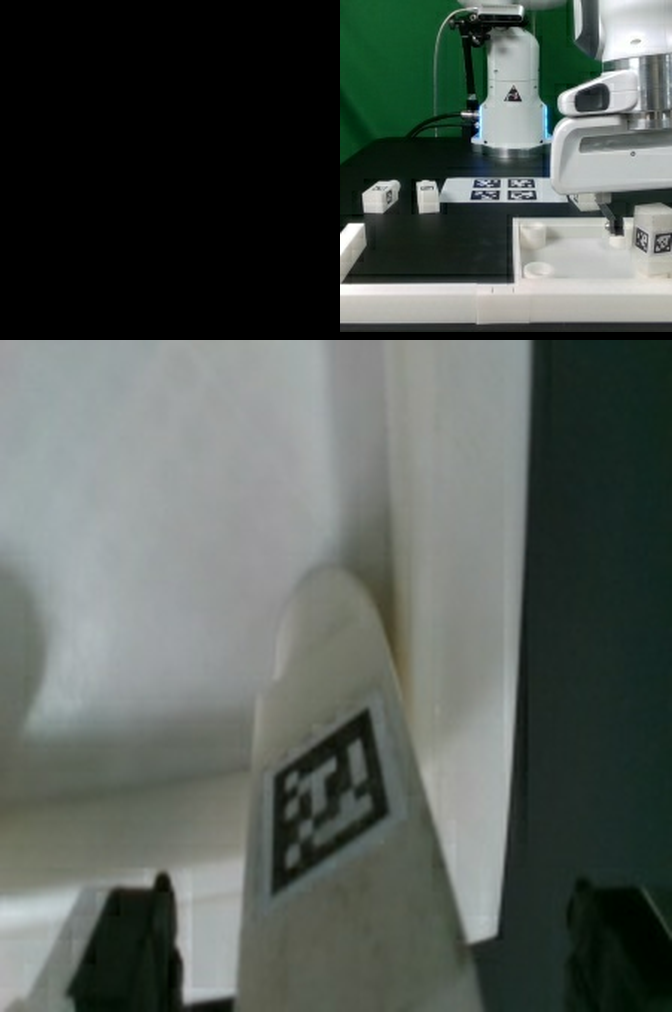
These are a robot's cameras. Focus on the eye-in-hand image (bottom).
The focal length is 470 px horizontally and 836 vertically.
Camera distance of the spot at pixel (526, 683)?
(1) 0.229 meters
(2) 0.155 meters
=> (2) 0.155 meters
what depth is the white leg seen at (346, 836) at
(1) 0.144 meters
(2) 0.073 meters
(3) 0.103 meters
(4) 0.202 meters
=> (2) 0.073 meters
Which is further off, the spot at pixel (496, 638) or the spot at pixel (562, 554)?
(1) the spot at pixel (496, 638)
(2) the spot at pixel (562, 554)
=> (2) the spot at pixel (562, 554)
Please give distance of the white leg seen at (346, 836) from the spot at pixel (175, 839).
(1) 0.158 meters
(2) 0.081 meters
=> (2) 0.081 meters
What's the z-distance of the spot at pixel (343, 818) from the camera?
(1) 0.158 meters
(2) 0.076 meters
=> (2) 0.076 meters
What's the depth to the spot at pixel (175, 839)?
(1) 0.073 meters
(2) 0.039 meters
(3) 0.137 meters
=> (3) 0.137 meters
